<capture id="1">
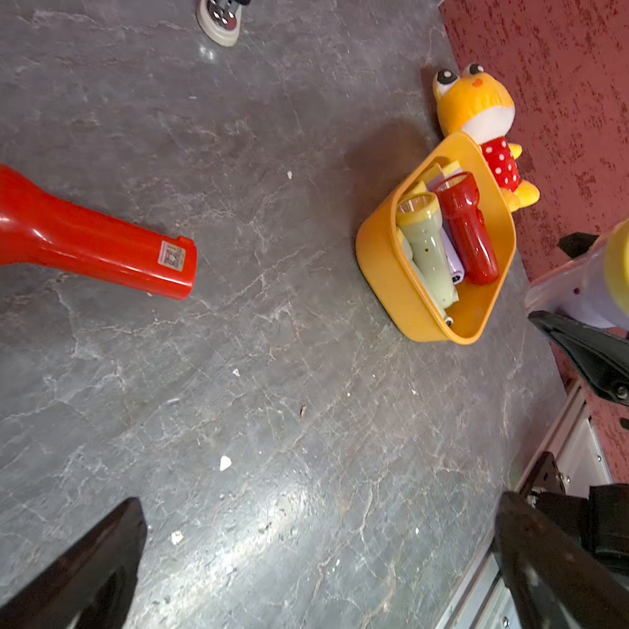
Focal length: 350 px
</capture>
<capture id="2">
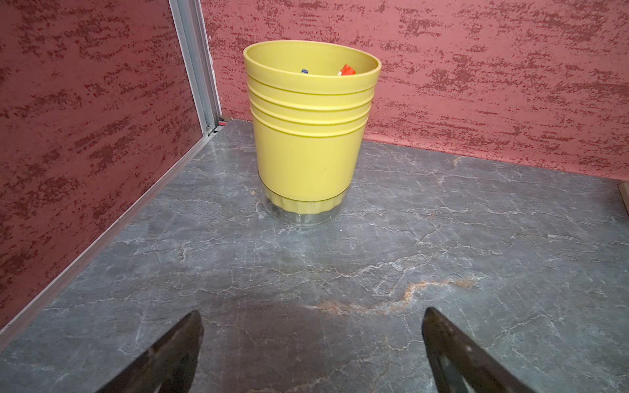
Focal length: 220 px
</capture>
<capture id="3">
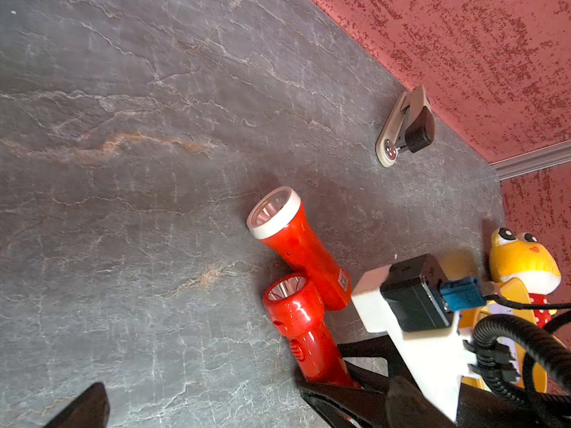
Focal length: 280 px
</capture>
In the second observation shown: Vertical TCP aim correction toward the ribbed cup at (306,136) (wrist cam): Up.
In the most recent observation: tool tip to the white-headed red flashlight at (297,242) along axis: 137 mm.
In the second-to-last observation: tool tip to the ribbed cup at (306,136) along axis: 114 mm.
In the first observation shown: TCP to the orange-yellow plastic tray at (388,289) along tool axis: 257 mm.
